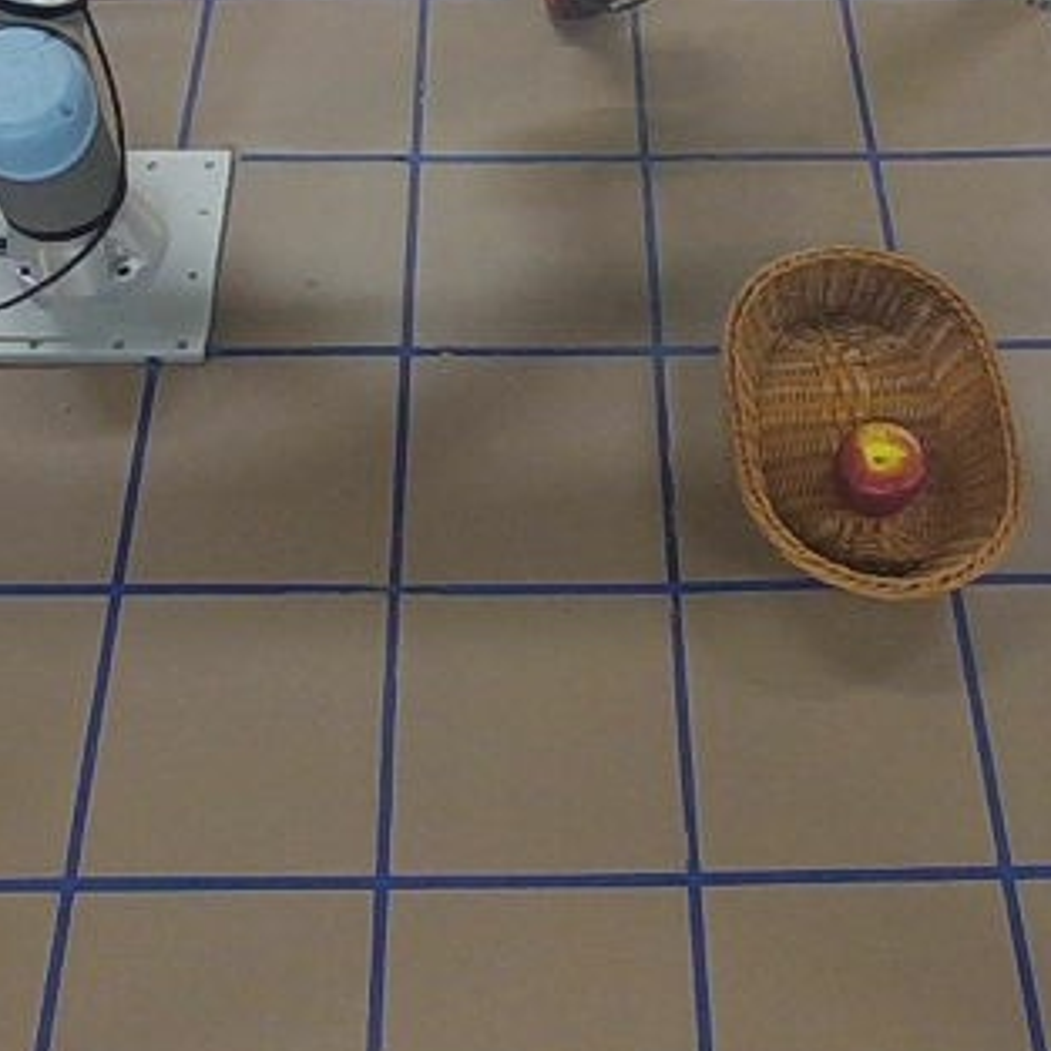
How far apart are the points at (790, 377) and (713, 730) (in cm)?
33.5
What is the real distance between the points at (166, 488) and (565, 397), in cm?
37.2
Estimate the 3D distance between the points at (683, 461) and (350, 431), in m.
0.305
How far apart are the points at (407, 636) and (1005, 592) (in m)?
0.509
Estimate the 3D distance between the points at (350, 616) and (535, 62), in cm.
66.1
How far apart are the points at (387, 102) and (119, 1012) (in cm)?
89.9
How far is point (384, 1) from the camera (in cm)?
141.2
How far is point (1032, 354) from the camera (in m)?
1.171
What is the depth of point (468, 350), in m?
1.182
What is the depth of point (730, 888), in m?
0.939
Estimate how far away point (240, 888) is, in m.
0.944
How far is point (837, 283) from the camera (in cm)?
117.3
